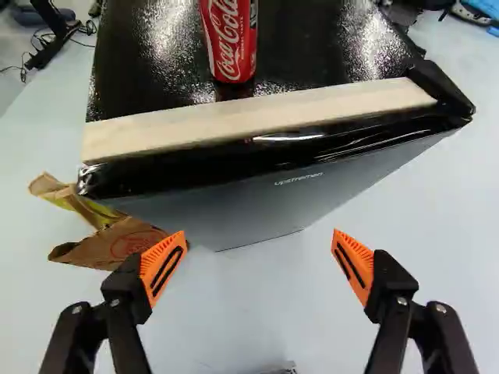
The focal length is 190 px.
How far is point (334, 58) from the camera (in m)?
0.26
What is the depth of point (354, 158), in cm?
24.8
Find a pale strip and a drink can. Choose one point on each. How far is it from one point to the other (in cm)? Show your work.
Pale strip: at (257, 113), depth ≈ 21.8 cm
Drink can: at (233, 47), depth ≈ 20.1 cm
Gap across the image ≈ 7.0 cm
Depth gap = 21.8 - 20.1 = 1.7 cm
Straight-line distance = √(gap across the image² + depth gap²) = √(7.0² + 1.7²) = 7.2 cm
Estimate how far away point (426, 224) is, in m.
1.03
